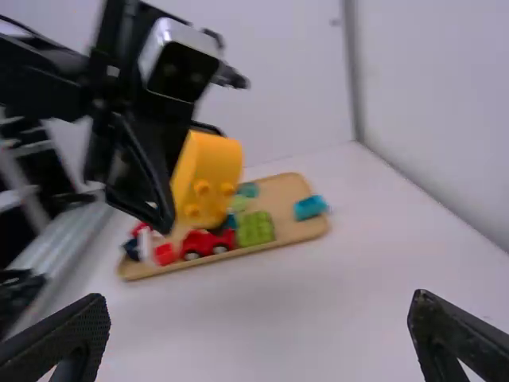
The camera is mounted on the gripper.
Prompt: What's the approach distance from the fingertips to the yellow block seen at [207, 171]? Use centimetres. Round it.
Response: 9 cm

Prompt: Which way should I jog the tool to line it up with the yellow block seen at [207, 171], left or right?
Response: Left

